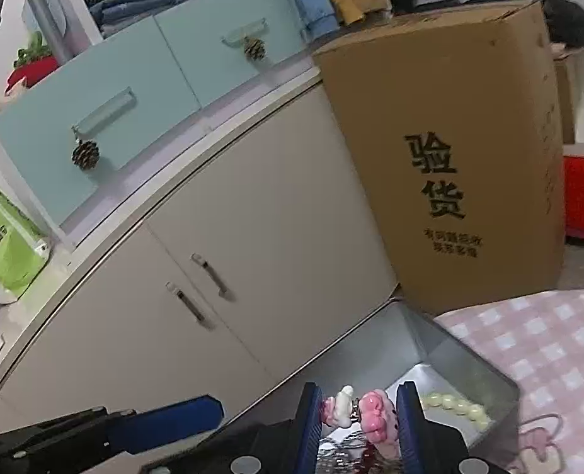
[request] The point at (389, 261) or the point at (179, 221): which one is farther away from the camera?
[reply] the point at (389, 261)
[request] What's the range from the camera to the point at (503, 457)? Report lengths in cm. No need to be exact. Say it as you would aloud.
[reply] fifteen centimetres
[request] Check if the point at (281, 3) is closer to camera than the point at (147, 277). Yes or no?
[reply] no
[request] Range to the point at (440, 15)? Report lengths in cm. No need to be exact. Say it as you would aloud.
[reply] sixty-six centimetres
